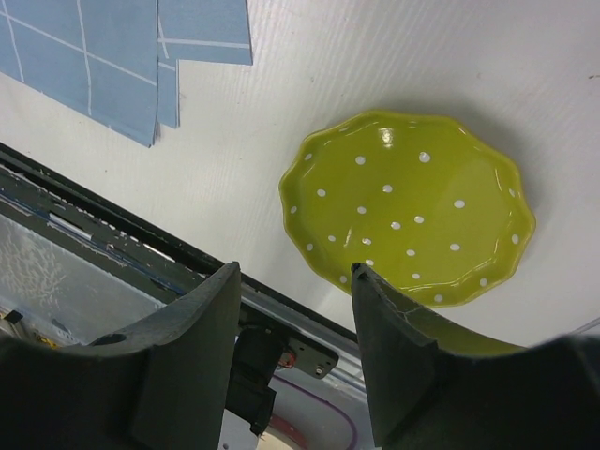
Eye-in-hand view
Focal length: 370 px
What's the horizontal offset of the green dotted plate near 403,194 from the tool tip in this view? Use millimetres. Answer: 84 mm right
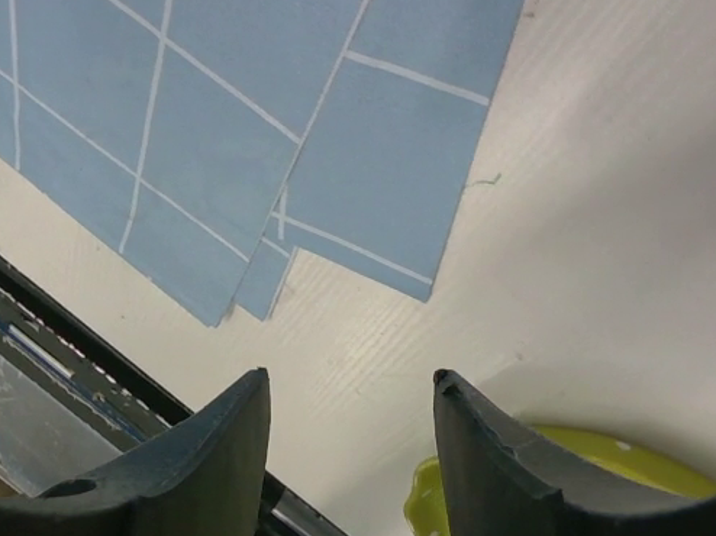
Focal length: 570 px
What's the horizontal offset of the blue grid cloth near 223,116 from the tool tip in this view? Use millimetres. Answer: 56 mm left
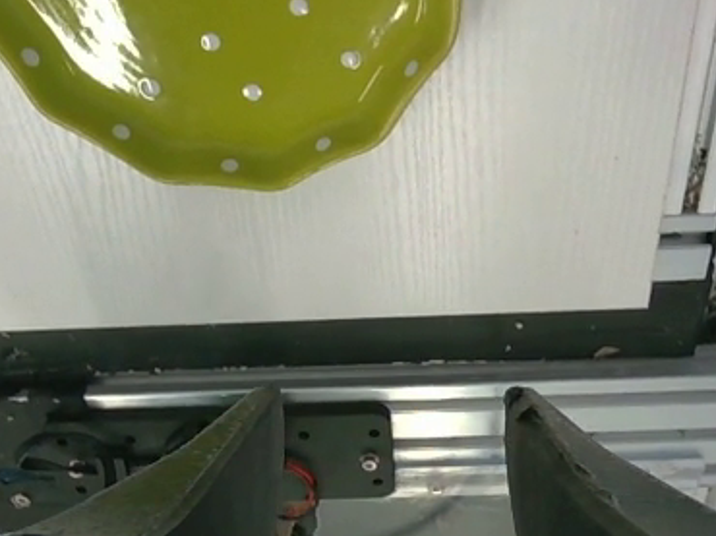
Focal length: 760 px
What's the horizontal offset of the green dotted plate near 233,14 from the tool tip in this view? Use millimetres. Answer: 65 mm left
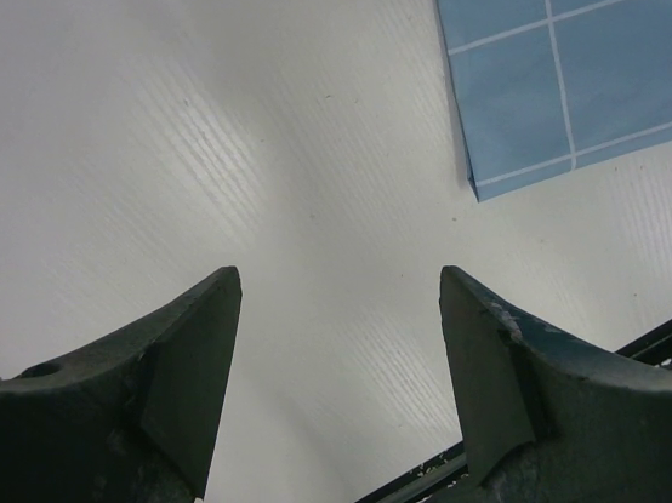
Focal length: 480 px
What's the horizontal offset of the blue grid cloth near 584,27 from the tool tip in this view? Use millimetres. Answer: 146 mm right
